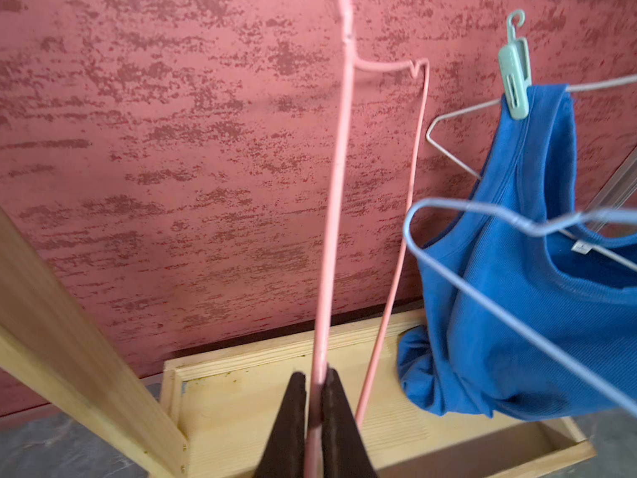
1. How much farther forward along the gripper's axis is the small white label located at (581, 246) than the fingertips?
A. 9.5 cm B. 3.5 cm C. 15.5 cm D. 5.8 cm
C
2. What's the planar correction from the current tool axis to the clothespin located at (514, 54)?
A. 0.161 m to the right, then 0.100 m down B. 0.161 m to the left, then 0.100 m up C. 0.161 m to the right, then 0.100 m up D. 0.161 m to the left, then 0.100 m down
C
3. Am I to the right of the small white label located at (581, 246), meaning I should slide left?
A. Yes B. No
B
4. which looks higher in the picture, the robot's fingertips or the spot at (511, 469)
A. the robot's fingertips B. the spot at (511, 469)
A
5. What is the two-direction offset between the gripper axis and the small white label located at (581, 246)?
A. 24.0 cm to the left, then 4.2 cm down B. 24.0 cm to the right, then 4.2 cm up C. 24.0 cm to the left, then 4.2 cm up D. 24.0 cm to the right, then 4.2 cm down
D
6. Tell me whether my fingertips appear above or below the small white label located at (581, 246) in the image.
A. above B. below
B
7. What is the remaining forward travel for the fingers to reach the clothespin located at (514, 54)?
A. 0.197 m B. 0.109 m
A
